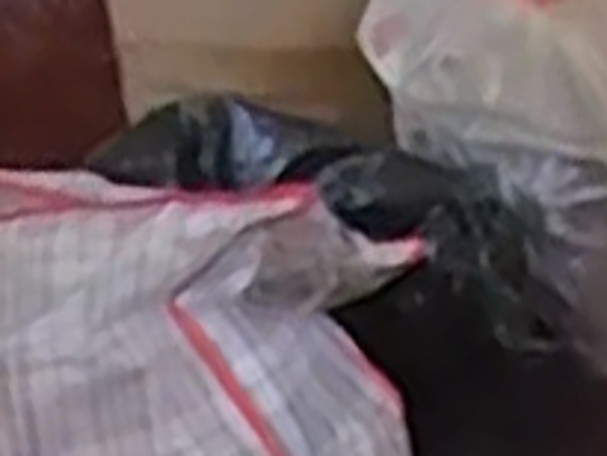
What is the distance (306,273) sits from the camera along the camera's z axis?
1255 mm

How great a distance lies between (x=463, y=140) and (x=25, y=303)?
2.070 ft

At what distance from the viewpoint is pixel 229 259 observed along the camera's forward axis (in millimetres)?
1142

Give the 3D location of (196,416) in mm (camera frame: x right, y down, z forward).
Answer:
(-65, 115, 1123)

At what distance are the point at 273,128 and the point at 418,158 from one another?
0.447ft

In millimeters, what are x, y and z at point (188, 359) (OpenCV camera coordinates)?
(-71, 81, 1129)

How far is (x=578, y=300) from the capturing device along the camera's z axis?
1.572 m

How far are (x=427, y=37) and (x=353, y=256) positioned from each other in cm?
47.1

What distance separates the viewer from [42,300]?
111.5 centimetres

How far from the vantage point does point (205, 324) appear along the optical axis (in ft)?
3.747

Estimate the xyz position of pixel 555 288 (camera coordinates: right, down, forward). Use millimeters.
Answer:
(210, 51, 1573)

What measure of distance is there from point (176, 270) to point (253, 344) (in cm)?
9.3

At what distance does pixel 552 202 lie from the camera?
163.8 centimetres

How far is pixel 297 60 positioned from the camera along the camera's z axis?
195.5cm

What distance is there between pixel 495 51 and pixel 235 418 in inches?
22.70

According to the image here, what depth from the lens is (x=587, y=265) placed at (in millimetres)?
1682

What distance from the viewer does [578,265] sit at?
5.522 ft
